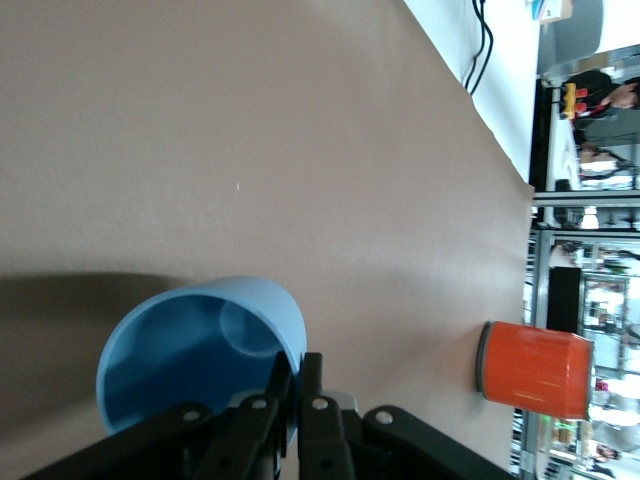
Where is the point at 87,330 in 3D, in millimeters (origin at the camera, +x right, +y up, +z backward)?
(-127, -47, -208)

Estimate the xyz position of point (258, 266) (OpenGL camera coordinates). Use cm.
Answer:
(-5.1, -1.8, -30.9)

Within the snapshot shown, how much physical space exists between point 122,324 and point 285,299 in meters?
0.069

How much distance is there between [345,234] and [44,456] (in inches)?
11.56

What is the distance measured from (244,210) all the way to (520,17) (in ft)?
3.859

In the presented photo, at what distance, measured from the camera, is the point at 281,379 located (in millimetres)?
138

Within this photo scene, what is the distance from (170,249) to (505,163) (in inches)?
37.60

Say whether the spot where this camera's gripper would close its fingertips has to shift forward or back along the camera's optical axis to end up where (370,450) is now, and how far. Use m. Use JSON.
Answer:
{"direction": "back", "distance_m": 0.057}

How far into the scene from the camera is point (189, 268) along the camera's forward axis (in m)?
0.258

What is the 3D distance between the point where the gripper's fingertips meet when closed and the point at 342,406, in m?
0.041

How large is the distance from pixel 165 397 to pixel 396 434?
0.363ft

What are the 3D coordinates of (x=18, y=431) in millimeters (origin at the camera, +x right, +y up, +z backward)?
(-146, -90, -185)

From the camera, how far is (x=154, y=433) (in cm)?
10.2

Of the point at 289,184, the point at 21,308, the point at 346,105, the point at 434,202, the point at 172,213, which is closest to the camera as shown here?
the point at 21,308

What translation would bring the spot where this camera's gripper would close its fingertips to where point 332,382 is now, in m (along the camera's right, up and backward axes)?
(0.020, -0.080, -0.235)

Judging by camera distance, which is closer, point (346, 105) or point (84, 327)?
point (84, 327)

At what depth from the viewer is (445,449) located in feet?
0.319

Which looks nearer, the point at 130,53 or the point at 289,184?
the point at 130,53

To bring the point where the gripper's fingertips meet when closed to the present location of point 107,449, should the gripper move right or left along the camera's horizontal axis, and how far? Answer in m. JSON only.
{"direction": "left", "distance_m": 0.043}

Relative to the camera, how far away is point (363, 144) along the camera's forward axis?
1.405ft

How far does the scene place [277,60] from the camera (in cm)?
31.6

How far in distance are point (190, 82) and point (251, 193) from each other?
8.8 cm

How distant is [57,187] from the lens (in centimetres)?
19.4

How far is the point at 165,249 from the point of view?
0.799 ft

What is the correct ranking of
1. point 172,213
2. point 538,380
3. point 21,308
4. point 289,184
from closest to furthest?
1. point 21,308
2. point 172,213
3. point 289,184
4. point 538,380

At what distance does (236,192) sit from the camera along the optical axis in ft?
0.943

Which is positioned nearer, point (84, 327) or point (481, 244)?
point (84, 327)
